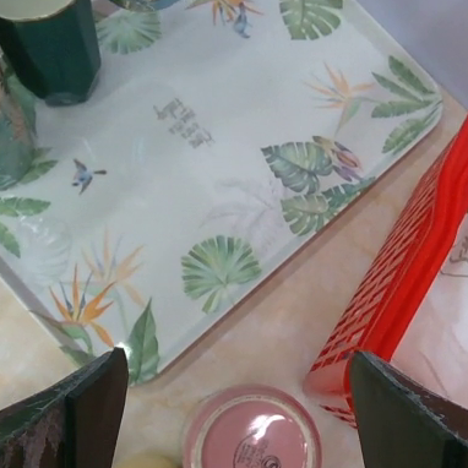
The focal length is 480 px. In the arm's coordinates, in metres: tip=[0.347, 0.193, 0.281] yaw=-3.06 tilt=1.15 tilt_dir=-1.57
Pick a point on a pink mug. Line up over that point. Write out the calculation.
Pink mug: at (252, 451)
Spot straight below the gripper: (187, 404)
Offset right in the picture: about 0.033 m
Offset up in the picture: about -0.033 m
Picture right, in the arm's axes = (cos(yaw), sin(yaw)) = (cos(-3.06), sin(-3.06)) = (-0.997, -0.082)
Picture up, in the arm's axes = (-sin(yaw), cos(yaw)) = (0.082, -0.997)
Move = offset right * picture right + offset up * picture up = 0.033 * (-0.997, -0.082) + (-0.033) * (0.082, -0.997) = (-0.036, 0.030) m
New position = tip + move = (0.347, 0.193) + (-0.036, 0.030) = (0.311, 0.223) m
Distance to move = sqrt((-0.036)^2 + 0.030^2) = 0.047 m
Already lined up (within 0.02 m)? 0.047 >= 0.02, so no
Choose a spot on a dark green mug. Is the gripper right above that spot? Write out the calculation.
Dark green mug: at (45, 36)
Spot straight below the gripper: (187, 404)
Offset right in the picture: about -0.118 m
Offset up in the picture: about 0.251 m
Picture right, in the arm's axes = (cos(yaw), sin(yaw)) = (cos(-3.06), sin(-3.06)) = (-0.997, -0.082)
Picture up, in the arm's axes = (-sin(yaw), cos(yaw)) = (0.082, -0.997)
Move = offset right * picture right + offset up * picture up = -0.118 * (-0.997, -0.082) + 0.251 * (0.082, -0.997) = (0.138, -0.241) m
New position = tip + move = (0.347, 0.193) + (0.138, -0.241) = (0.485, -0.048) m
Distance to move = sqrt(0.138^2 + (-0.241)^2) = 0.278 m
Lined up (within 0.02 m)? 0.278 >= 0.02, so no
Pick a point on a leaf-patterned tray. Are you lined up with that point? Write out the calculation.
Leaf-patterned tray: at (239, 120)
Spot straight below the gripper: (187, 404)
Offset right in the picture: about 0.039 m
Offset up in the picture: about 0.266 m
Picture right, in the arm's axes = (cos(yaw), sin(yaw)) = (cos(-3.06), sin(-3.06)) = (-0.997, -0.082)
Picture up, in the arm's axes = (-sin(yaw), cos(yaw)) = (0.082, -0.997)
Move = offset right * picture right + offset up * picture up = 0.039 * (-0.997, -0.082) + 0.266 * (0.082, -0.997) = (-0.017, -0.268) m
New position = tip + move = (0.347, 0.193) + (-0.017, -0.268) = (0.330, -0.075) m
Distance to move = sqrt((-0.017)^2 + (-0.268)^2) = 0.269 m
Lined up (within 0.02 m)? 0.269 >= 0.02, so no
